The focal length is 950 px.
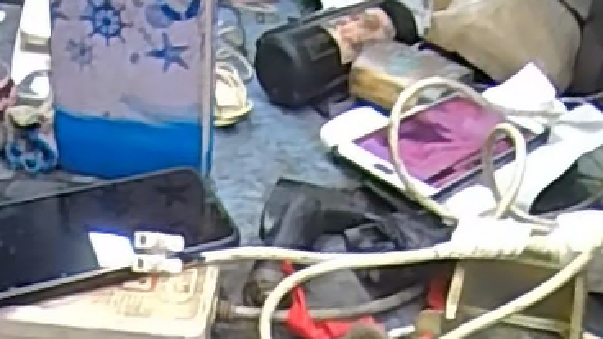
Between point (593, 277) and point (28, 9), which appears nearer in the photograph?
point (593, 277)

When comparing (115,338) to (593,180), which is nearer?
(115,338)

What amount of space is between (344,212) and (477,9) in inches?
8.92

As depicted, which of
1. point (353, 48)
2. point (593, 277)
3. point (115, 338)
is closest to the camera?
point (115, 338)

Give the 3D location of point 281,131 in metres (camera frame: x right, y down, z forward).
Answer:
(-0.015, -0.028, 0.709)

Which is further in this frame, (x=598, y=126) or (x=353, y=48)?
(x=353, y=48)

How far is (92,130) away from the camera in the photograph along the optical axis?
0.624m

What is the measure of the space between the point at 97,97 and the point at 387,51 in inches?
9.78

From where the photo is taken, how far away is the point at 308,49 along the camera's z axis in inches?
28.52

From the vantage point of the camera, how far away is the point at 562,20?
0.719 meters

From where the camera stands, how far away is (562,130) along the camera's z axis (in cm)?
64.5

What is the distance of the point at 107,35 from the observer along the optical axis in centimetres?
57.2

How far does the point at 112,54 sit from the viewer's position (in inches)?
22.77

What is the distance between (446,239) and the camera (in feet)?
1.695

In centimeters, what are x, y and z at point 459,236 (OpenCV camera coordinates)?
(8.5, 3.6, 51.0)

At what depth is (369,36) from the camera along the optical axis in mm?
760

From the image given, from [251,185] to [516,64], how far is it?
9.48 inches

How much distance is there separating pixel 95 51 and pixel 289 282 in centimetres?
19.5

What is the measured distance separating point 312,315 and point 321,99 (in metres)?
0.267

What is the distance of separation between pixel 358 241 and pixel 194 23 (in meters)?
0.159

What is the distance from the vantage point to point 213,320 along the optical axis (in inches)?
19.60

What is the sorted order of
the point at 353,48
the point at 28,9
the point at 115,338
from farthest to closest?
the point at 28,9, the point at 353,48, the point at 115,338

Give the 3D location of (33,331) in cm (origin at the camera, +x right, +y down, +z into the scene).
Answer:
(-13.2, 8.0, 46.7)
